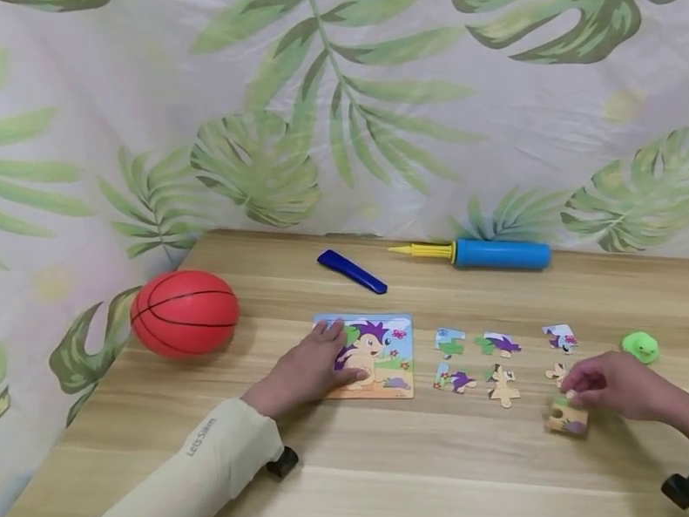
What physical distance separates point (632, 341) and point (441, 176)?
394 mm

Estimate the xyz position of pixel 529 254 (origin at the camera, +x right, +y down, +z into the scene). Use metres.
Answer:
(0.312, -0.008, 0.678)

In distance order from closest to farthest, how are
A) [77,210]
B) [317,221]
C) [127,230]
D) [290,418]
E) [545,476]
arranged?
[545,476], [290,418], [77,210], [127,230], [317,221]

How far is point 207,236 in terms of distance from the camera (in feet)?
2.68

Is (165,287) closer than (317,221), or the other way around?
(165,287)

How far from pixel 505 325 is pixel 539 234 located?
210mm

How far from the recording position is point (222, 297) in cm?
59.9

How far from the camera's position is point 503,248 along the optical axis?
2.244 feet

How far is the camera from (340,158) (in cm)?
64.7

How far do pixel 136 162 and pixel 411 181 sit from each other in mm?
419

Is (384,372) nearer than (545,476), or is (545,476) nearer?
(545,476)

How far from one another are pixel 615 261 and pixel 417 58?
504mm

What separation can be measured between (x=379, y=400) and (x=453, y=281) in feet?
0.84

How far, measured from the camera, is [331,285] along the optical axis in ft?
2.30

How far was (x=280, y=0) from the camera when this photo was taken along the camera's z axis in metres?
0.49

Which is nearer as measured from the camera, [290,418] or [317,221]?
[290,418]

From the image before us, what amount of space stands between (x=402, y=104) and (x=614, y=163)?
329 millimetres

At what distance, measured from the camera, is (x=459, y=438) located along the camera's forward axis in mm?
497

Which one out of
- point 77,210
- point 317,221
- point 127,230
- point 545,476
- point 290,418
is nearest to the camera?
point 545,476

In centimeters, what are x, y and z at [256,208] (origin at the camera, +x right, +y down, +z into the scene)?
(-14.7, -9.4, 75.1)

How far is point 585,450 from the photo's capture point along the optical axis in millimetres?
466

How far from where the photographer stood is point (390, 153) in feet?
2.14

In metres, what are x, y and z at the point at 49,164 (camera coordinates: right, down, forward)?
(-0.359, -0.130, 0.587)
